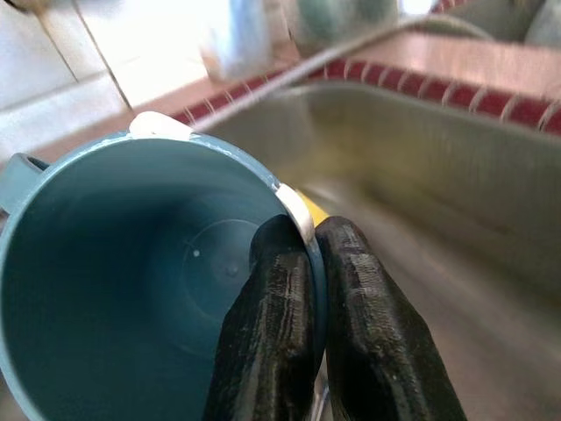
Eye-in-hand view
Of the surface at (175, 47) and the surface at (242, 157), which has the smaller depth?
surface at (242, 157)
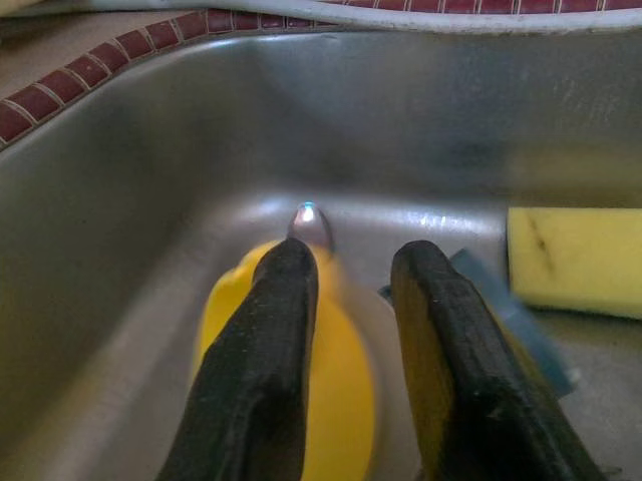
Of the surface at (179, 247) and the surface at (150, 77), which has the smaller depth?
surface at (150, 77)
